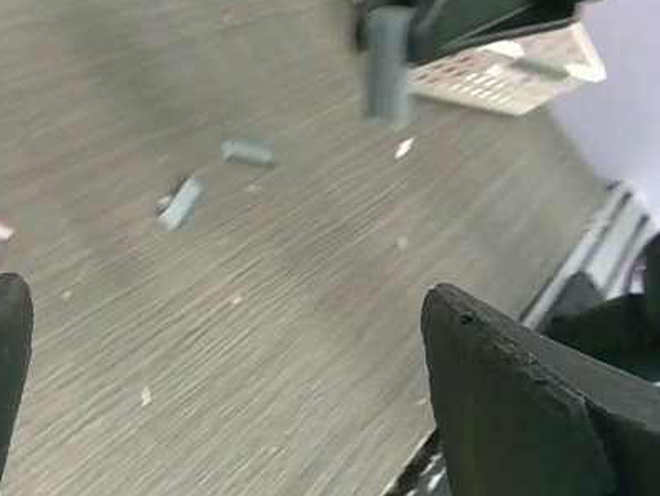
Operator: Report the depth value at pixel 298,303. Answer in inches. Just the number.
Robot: 15.9
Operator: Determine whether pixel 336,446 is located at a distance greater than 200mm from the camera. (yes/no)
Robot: Yes
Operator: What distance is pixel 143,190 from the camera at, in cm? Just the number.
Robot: 36.0
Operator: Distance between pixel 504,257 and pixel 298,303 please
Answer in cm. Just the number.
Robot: 22.6
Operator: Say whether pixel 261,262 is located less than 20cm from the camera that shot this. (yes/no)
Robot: No
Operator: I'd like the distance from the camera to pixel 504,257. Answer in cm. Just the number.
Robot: 57.1
